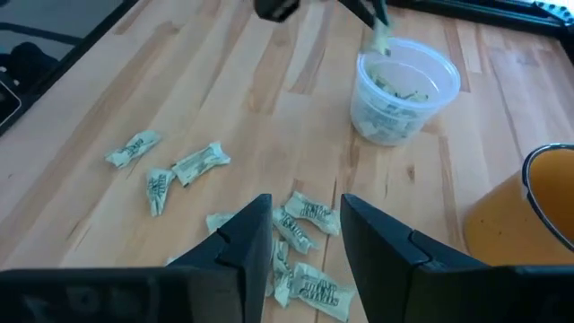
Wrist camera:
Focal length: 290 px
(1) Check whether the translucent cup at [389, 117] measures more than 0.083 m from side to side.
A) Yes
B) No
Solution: A
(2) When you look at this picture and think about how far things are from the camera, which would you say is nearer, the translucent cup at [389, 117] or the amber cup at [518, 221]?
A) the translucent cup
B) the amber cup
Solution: B
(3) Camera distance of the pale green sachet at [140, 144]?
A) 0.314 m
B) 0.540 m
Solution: A
